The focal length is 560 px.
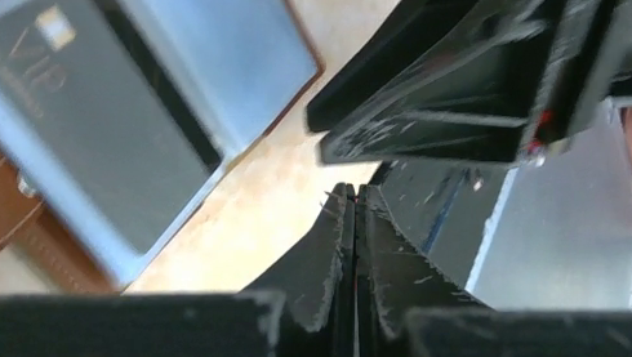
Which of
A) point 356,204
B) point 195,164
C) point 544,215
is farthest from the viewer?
point 544,215

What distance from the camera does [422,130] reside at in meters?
0.215

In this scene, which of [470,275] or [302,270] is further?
[470,275]

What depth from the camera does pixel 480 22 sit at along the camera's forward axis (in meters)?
0.179

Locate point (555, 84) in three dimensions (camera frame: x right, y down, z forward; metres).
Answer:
(0.087, -0.034, 0.195)

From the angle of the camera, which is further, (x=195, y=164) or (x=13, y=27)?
(x=195, y=164)

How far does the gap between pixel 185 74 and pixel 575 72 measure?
0.145 m

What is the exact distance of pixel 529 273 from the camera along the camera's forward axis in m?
0.481

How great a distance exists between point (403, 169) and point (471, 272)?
4.12 inches

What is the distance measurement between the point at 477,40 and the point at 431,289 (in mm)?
122

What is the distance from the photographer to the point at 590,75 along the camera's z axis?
0.609 feet

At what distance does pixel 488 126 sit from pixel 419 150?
0.029 metres

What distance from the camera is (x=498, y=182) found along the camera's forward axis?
0.434 meters

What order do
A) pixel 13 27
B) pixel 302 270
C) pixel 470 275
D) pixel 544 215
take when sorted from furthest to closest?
pixel 544 215 > pixel 470 275 > pixel 13 27 > pixel 302 270

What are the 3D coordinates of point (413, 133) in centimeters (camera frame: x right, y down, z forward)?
(3.8, -1.8, 21.4)

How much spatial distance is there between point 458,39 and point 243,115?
9.7 cm

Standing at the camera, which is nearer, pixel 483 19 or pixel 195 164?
pixel 483 19

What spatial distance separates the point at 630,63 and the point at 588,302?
1.592 ft

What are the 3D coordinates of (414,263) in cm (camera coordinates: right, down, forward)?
(1.6, 1.4, 9.3)

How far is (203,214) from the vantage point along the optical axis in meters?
0.231

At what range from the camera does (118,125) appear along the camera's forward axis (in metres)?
0.191

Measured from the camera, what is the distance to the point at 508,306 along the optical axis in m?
0.447

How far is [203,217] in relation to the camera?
23.1 centimetres
